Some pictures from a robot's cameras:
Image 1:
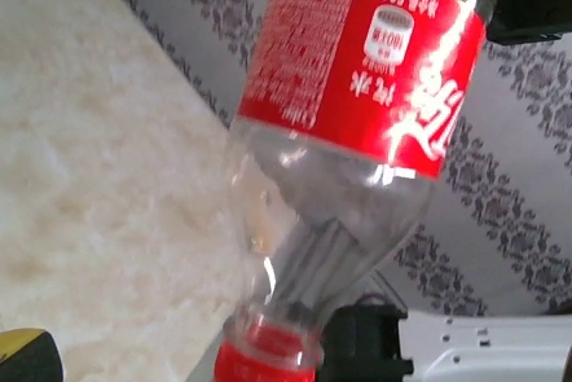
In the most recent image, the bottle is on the right.
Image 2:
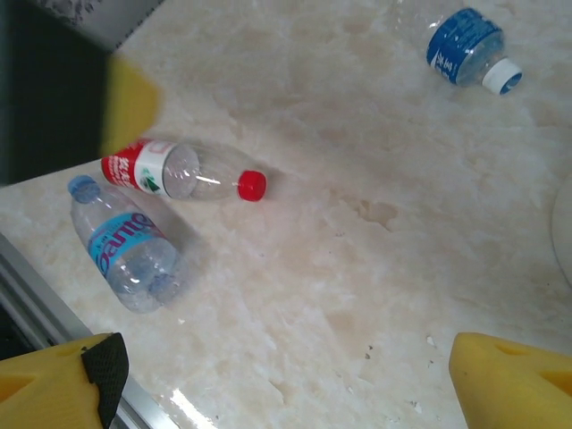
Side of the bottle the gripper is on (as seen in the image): right
